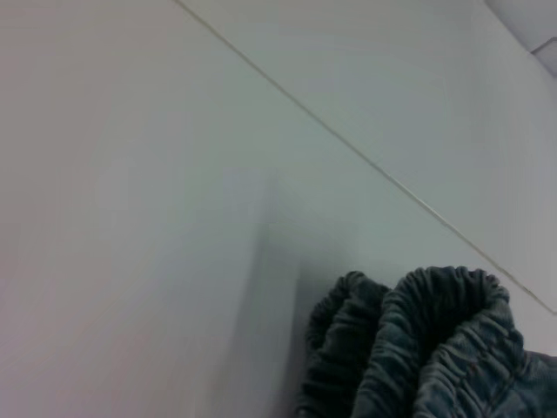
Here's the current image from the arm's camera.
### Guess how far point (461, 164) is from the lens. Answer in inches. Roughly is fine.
~17 in

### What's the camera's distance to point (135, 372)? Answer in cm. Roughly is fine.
~17 cm

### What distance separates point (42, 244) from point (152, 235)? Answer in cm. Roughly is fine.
~4 cm

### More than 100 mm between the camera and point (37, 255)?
yes

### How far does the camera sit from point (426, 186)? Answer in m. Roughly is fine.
~0.38 m

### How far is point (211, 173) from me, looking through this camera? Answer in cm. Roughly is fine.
~24 cm

